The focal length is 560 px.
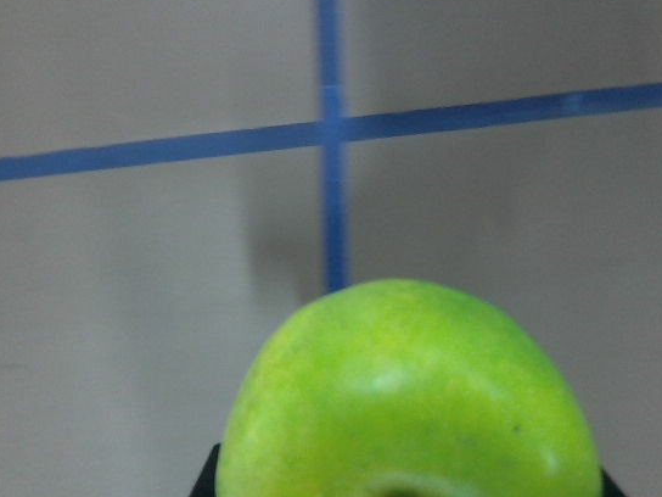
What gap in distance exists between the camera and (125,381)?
0.26 metres

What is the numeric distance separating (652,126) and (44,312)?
280 mm

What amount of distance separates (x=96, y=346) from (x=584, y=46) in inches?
9.86

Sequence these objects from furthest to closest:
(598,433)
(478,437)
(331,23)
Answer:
(598,433) → (331,23) → (478,437)

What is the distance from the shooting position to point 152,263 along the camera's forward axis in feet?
0.82

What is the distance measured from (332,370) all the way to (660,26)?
217 millimetres

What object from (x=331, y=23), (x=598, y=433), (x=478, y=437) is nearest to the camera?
(x=478, y=437)

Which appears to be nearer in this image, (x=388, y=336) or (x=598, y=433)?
(x=388, y=336)

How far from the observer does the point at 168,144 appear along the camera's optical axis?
0.805ft

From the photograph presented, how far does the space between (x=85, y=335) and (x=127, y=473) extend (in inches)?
2.65

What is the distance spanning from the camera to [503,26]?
23.8 cm

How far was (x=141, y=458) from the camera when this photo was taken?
262 millimetres

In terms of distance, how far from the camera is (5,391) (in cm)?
25.9

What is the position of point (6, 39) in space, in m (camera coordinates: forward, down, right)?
(0.241, -0.087, -0.136)

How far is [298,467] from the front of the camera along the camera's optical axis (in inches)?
4.74

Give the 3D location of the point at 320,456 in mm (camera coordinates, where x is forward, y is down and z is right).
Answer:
(121, 45, -2)

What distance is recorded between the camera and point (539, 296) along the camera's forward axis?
0.25m

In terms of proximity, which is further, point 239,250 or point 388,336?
point 239,250

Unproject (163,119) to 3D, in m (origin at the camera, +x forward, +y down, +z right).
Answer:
(0.244, -0.055, -0.071)

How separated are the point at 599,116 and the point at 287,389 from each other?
19.3 cm

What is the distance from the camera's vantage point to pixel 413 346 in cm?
12.9

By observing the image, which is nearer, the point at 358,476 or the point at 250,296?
the point at 358,476
